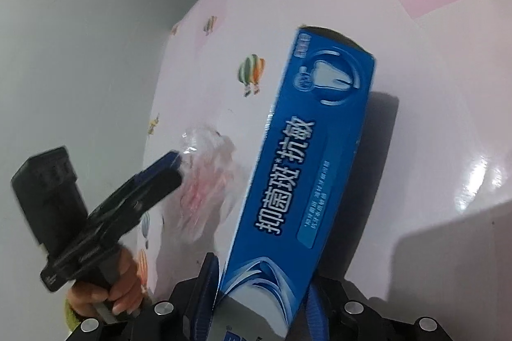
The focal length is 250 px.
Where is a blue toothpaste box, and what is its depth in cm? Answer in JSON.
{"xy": [317, 116], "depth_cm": 8.0}
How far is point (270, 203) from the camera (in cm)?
8.6
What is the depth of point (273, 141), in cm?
8.3
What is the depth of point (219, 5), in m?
0.303
